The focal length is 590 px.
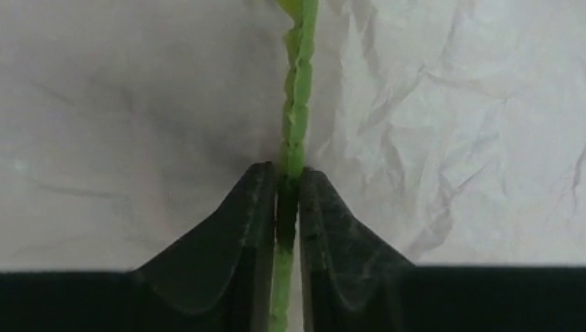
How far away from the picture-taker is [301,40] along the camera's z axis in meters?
0.137

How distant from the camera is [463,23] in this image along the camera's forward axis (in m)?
0.136

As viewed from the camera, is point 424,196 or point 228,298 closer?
point 228,298

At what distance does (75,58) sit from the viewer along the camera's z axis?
13.8cm

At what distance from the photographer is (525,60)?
139 millimetres

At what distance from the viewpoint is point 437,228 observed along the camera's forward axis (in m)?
0.155

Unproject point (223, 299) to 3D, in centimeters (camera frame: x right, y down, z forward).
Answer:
(-0.8, 1.5, 6.8)

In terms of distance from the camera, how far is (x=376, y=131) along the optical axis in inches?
5.73

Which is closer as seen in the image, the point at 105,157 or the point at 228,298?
the point at 228,298

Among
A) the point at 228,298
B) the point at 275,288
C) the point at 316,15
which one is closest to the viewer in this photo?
the point at 228,298

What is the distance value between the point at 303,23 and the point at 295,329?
0.272 feet

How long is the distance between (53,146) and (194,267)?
0.255 feet

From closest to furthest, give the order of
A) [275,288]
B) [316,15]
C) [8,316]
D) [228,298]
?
[8,316], [228,298], [316,15], [275,288]

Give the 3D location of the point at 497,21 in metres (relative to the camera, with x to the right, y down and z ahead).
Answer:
(0.048, -0.034, 0.136)

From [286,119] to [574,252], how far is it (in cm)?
8.3

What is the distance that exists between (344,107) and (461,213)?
42mm

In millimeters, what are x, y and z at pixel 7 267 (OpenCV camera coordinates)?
(-75, 26, 158)

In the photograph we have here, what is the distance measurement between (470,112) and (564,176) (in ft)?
0.099

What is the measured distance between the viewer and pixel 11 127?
0.144 m

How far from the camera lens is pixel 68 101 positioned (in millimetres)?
142

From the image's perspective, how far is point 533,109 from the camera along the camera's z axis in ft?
0.470

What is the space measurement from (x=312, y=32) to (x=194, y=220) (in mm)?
57

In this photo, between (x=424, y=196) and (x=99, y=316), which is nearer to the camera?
(x=99, y=316)
